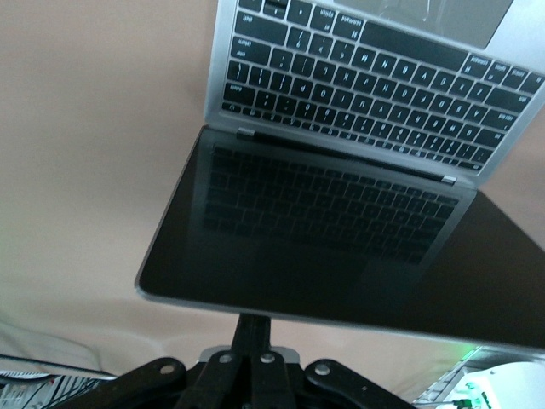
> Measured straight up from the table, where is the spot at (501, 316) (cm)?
19.1 cm
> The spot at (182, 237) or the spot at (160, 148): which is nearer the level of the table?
the spot at (160, 148)
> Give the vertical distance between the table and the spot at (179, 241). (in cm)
16.9 cm
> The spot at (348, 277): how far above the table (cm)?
17.7 cm
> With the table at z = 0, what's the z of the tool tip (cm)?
20.4 cm
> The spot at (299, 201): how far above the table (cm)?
10.5 cm
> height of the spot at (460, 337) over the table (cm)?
20.9 cm
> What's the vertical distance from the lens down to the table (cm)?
29.9 cm
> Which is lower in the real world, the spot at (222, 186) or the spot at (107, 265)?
the spot at (107, 265)
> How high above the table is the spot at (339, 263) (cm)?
16.6 cm
